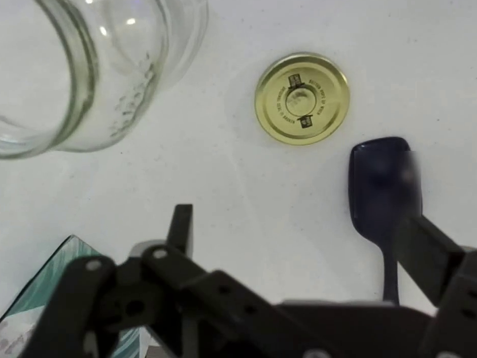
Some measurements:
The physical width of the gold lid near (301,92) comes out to 2.6 inches.
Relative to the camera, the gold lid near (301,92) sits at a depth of 10.3 inches.
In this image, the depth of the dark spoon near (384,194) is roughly 11.0 inches.
